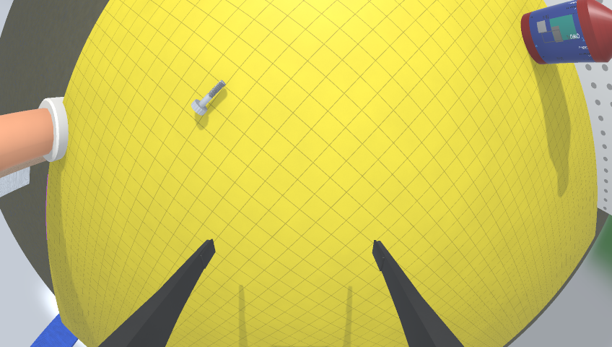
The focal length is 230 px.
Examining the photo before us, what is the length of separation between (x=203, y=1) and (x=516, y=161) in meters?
0.368

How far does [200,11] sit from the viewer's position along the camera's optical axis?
15.2 cm

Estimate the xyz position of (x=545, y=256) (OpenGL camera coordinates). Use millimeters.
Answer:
(449, -156, -233)

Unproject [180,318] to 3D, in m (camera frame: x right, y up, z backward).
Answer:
(-0.187, -0.216, -0.255)

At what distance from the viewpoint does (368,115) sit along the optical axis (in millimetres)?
178

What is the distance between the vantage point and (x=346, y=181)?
0.194 m

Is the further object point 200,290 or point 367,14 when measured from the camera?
point 200,290

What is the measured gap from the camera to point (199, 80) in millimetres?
170

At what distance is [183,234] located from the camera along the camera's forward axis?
21.2cm

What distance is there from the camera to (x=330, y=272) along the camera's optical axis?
8.72 inches

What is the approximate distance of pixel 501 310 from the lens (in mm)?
264

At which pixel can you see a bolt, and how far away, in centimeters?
(202,104), 16.7 centimeters

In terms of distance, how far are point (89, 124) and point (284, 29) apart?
24.7 cm

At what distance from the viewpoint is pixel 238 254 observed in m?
0.217

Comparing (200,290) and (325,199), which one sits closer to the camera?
(325,199)

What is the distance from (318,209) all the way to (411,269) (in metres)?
0.132

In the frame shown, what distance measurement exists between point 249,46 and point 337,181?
136 mm

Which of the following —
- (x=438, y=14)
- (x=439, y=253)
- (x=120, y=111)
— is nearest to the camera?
(x=438, y=14)
